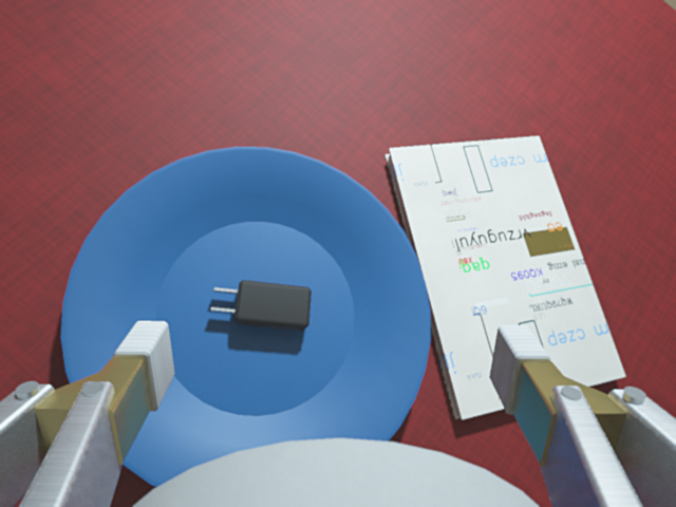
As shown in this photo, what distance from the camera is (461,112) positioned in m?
0.411

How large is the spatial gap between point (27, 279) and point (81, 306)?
0.155 ft

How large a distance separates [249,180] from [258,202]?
0.016m

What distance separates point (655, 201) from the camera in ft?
1.410

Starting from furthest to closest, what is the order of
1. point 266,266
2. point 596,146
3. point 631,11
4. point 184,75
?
point 631,11, point 596,146, point 184,75, point 266,266

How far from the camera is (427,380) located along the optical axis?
331mm

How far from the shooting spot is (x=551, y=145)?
1.386 feet

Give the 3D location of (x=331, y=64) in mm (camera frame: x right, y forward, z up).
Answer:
(-6, 395, 155)

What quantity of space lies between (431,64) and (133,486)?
0.385 meters

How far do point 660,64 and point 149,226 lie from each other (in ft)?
1.683

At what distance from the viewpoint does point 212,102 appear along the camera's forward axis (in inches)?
14.16

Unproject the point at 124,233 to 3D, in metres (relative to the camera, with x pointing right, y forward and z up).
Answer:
(-0.133, 0.298, 0.012)

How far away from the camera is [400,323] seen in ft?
1.060

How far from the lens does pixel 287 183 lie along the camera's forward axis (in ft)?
1.106

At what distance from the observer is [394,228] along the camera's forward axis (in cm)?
33.7

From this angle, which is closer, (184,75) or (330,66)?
(184,75)

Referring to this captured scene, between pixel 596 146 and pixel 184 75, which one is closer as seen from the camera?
pixel 184 75
